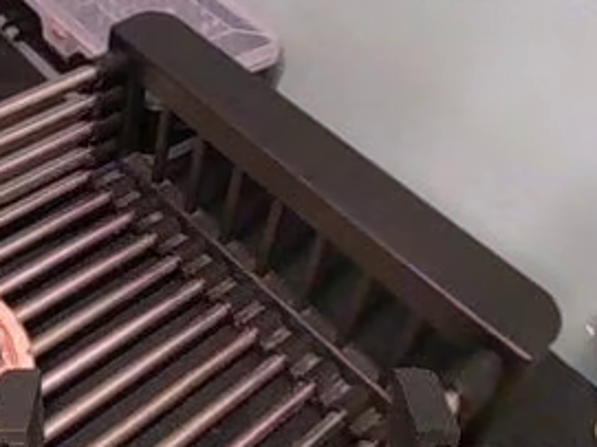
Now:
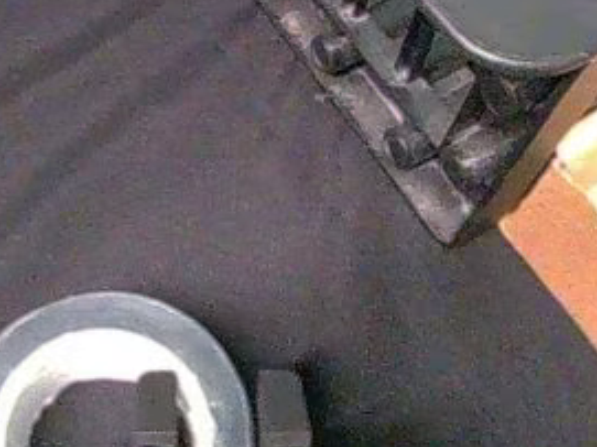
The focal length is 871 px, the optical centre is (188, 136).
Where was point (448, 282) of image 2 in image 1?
out of view
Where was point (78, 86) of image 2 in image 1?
out of view
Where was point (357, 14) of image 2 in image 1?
out of view
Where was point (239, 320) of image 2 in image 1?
out of view
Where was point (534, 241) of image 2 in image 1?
out of view
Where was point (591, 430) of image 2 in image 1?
out of view
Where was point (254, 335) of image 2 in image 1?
out of view
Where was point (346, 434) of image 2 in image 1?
out of view
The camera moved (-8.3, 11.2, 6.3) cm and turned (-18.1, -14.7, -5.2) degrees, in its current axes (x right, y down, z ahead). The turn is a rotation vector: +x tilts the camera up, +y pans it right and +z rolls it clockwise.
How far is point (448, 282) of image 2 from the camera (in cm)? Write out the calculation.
Same point in image 1: out of view, so can't triangulate
Depth by eye ≈ 20.4 cm
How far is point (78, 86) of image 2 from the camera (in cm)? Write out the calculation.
Same point in image 1: out of view, so can't triangulate
Depth by eye ≈ 23.5 cm
